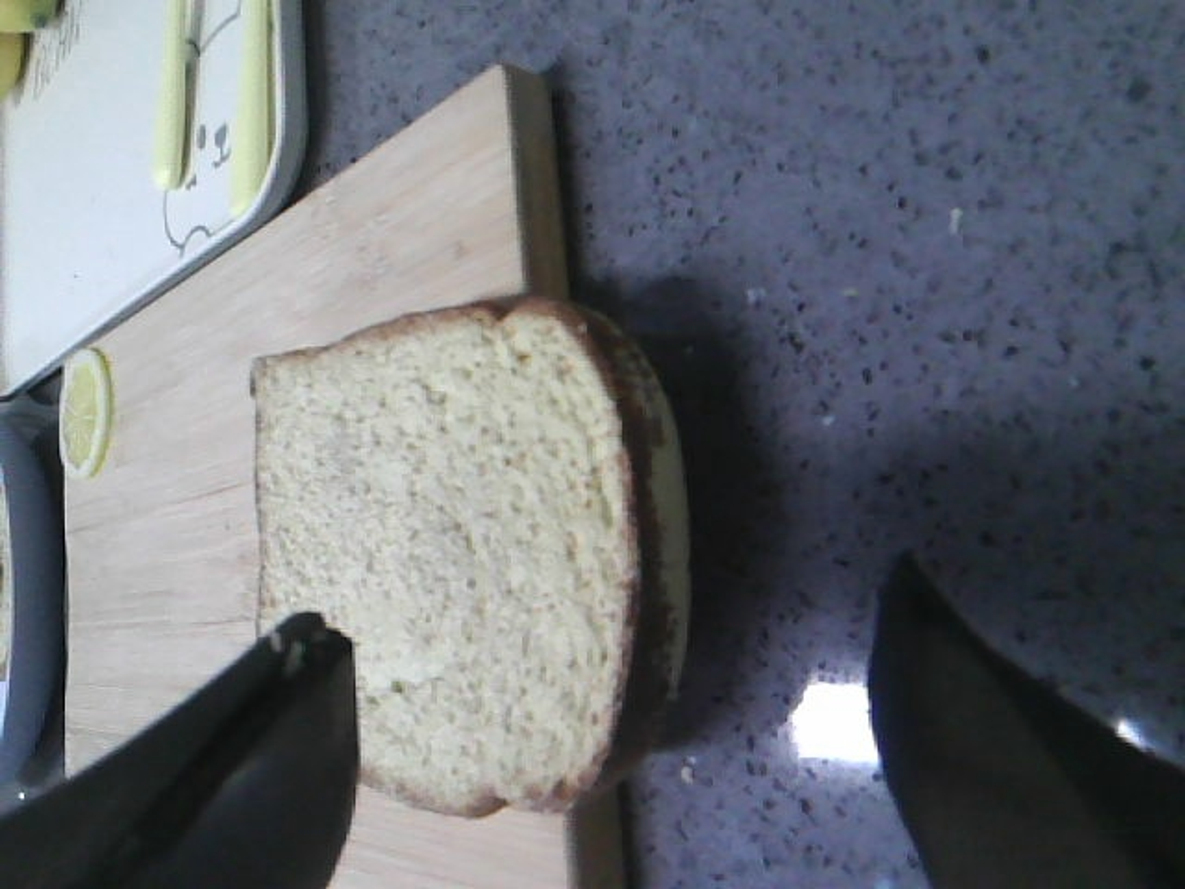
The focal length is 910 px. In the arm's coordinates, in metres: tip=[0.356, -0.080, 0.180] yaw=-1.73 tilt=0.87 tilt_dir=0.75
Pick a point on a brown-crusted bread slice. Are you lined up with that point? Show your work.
Brown-crusted bread slice: pixel (471, 471)
Spot straight below the gripper: (877, 629)
Gap right in the image ≈ -0.073 m
Gap up in the image ≈ 0.032 m
Image right, in the arm's axes = (cos(yaw), sin(yaw)) = (cos(-1.73), sin(-1.73)) = (-0.159, -0.987)
Image up, in the arm's axes = (-sin(yaw), cos(yaw)) = (0.987, -0.159)
Move = gap right × image right + gap up × image up = -0.073 × (-0.159, -0.987) + 0.032 × (0.987, -0.159) = (0.043, 0.067) m
New position = tip + move = (0.356, -0.080) + (0.043, 0.067) = (0.399, -0.013) m
Length of the move = √(0.043² + 0.067²) = 0.080 m
Lined up (within 0.02 m)? 0.080 ≥ 0.02, so no
